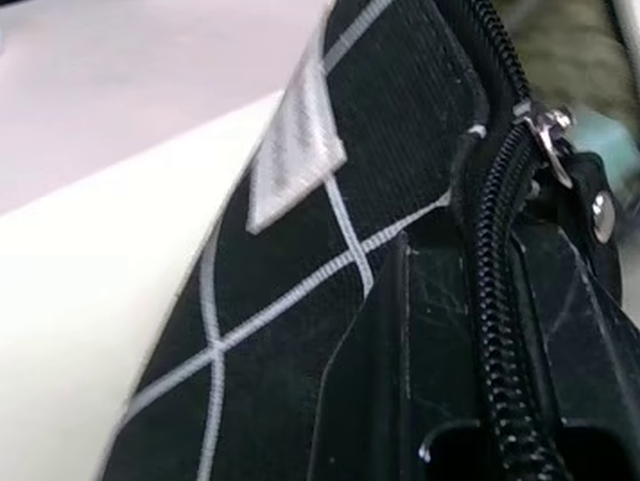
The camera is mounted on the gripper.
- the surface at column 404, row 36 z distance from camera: 11.1 centimeters
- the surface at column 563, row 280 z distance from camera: 7.1 centimeters
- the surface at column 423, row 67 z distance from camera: 10.8 centimeters
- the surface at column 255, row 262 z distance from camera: 13.9 centimeters
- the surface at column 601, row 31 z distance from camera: 15.9 centimeters
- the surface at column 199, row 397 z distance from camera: 13.7 centimeters
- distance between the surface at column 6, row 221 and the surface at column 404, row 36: 21.2 centimeters
